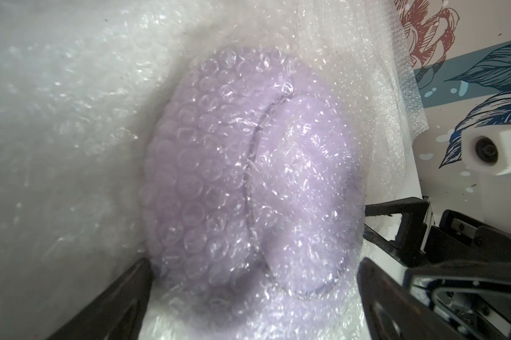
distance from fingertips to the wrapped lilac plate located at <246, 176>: 3.8 centimetres
